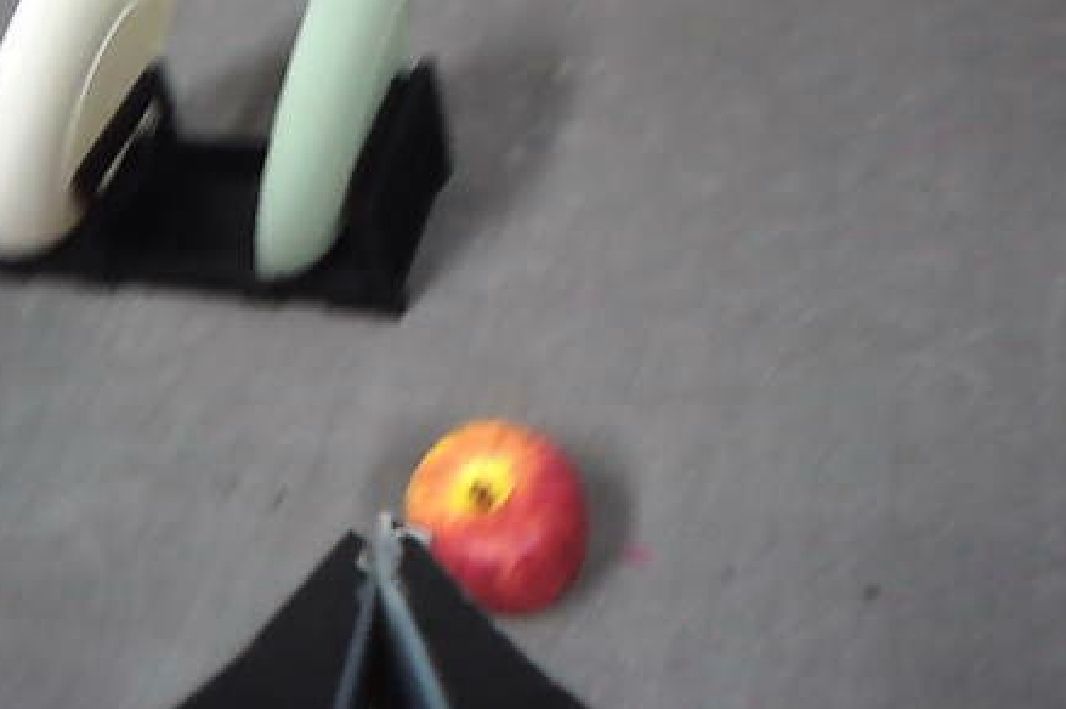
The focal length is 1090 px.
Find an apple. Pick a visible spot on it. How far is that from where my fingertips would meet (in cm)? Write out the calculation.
Where the fingertips would meet: pixel (389, 555), depth ≈ 13.4 cm
Apple: pixel (501, 511), depth ≈ 40.5 cm
Ahead = object depth - fingertip depth = 40.5 - 13.4 = 27.1 cm
Right of the fingertips ≈ 4.1 cm
Down from the fingertips ≈ 3.6 cm
Distance = √(ahead² + right² + down²) = √(27.1² + 4.1² + 3.6²) = 27.6 cm
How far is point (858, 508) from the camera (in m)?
0.447
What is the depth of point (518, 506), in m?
0.404
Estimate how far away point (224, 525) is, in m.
0.493
